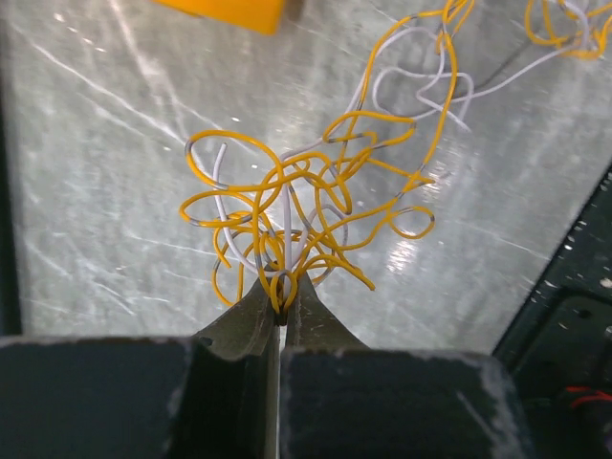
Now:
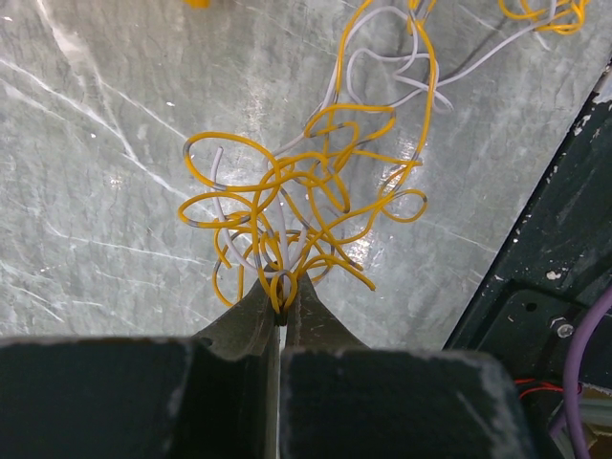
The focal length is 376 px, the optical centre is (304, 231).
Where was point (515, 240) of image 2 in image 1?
[567, 247]
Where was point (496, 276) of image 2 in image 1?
[547, 283]
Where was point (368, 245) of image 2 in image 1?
[418, 250]
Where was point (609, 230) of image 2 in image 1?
out of view
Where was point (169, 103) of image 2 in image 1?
[235, 119]
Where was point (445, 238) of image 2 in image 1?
[494, 244]
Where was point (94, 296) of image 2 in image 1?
[162, 293]
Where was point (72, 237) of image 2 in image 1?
[145, 239]
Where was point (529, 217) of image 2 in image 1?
[582, 224]
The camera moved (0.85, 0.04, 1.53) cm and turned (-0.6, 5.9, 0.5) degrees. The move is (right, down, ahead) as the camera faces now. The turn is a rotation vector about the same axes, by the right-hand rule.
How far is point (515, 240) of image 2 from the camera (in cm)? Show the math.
Match in image 1: (567, 247)
Lens distortion: small
Corrected for the turn = (567, 247) rotated by (0.6, -5.9, -0.5) degrees = (513, 240)
Parallax in x = 513 − 515 = -2 px, too small to triangulate
Depth by eye ≈ 21.4 cm
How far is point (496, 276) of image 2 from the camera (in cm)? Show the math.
Match in image 1: (547, 283)
Lens distortion: small
Corrected for the turn = (547, 283) rotated by (0.6, -5.9, -0.5) degrees = (495, 274)
Parallax in y = 274 − 276 = -2 px, too small to triangulate
Depth by eye ≈ 22.3 cm
